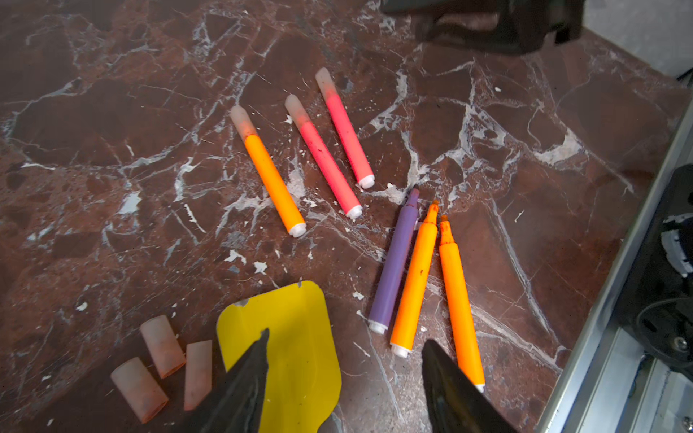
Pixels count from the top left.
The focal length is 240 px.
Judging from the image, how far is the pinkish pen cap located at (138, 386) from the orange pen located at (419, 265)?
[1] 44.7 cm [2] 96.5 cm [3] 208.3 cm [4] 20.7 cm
4
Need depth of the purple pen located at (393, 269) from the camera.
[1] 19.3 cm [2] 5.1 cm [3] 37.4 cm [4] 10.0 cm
1
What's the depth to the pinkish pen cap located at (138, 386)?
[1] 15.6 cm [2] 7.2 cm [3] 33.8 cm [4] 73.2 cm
1
